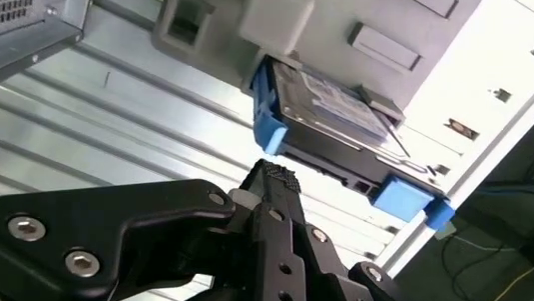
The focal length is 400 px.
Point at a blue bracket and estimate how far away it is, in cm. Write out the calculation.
Location: (401, 199)
Endpoints: (380, 189), (448, 220)
Size in the image = √((448 - 380)² + (220 - 189)²) = 75 px
Physical size ≈ 4.1 cm
Depth = focal length × physical size / size in the image = 400 × 4.1 / 75 = 21.9 cm
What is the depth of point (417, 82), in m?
0.328
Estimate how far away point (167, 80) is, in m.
0.340
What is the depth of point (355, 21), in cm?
30.4
